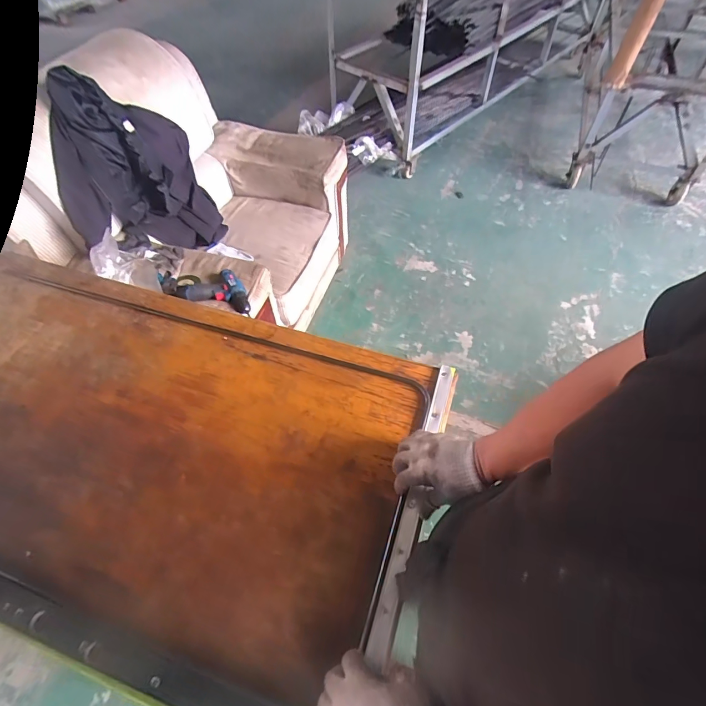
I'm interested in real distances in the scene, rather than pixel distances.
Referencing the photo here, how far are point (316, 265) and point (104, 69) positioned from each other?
966 mm

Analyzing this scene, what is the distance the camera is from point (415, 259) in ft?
6.96

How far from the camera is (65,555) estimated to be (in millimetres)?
644

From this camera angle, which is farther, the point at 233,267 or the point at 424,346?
the point at 424,346

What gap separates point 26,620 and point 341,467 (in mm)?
507

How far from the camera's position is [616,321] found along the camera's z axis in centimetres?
189.9

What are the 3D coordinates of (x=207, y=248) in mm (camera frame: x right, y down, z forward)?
(-582, -418, 1605)

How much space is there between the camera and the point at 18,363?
0.85 metres

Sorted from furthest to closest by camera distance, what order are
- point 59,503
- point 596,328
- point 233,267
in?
point 596,328 > point 233,267 > point 59,503

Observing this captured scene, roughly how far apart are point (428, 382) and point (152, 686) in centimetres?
62.8

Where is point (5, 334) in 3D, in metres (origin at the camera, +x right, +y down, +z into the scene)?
(-0.786, -0.041, 0.909)

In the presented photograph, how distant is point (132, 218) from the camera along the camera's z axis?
139.2 centimetres

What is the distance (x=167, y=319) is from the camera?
35.73 inches

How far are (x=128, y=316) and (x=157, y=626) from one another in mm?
626

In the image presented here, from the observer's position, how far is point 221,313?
2.985 feet

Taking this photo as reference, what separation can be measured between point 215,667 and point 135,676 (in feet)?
0.35

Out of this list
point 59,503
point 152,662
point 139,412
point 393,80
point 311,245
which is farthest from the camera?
point 393,80

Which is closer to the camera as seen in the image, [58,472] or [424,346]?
[58,472]

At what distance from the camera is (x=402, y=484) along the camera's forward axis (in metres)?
0.63

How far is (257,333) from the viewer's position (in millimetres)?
874

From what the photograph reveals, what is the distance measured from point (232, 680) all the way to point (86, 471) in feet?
1.41

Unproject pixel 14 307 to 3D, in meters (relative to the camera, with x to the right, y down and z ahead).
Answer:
(-0.805, -0.107, 0.955)

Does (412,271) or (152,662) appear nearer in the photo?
(152,662)
